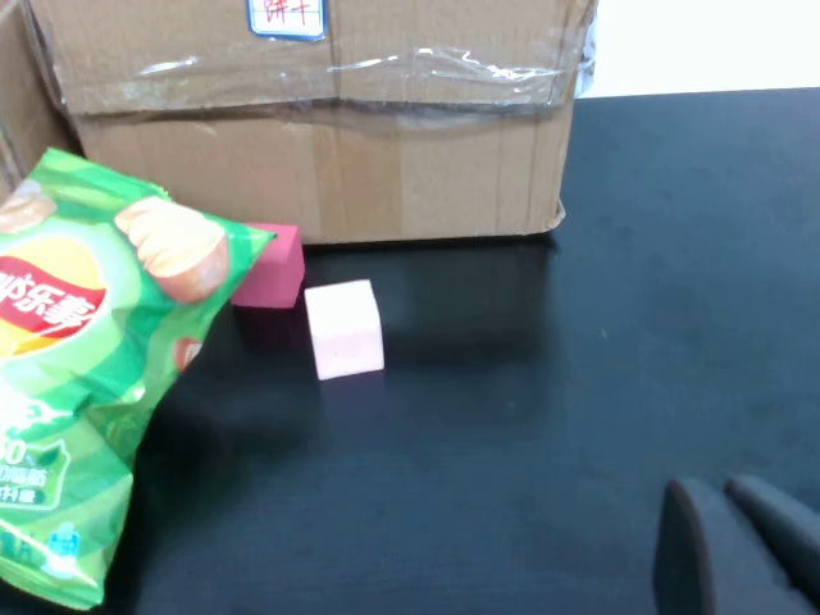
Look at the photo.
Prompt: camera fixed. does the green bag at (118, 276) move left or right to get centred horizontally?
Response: Right

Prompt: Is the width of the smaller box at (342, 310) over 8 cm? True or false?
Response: False

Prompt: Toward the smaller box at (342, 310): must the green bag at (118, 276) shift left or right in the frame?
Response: Right

